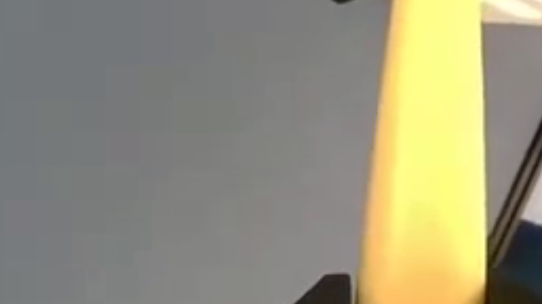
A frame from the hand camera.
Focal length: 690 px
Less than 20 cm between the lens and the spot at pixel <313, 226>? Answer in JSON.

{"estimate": false}

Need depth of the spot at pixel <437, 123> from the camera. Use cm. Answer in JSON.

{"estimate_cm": 10.0}

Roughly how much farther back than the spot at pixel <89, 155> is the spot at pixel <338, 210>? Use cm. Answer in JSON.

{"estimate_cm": 8.7}

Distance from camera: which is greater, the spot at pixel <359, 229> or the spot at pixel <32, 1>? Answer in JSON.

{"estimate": "spot at pixel <359, 229>"}

